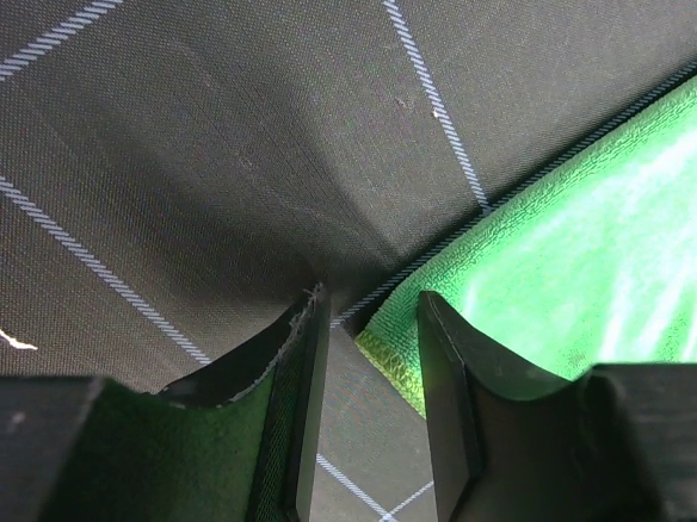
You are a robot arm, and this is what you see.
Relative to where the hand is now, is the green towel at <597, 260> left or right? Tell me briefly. right
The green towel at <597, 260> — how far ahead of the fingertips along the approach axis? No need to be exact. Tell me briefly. Around 0.03 meters to go.
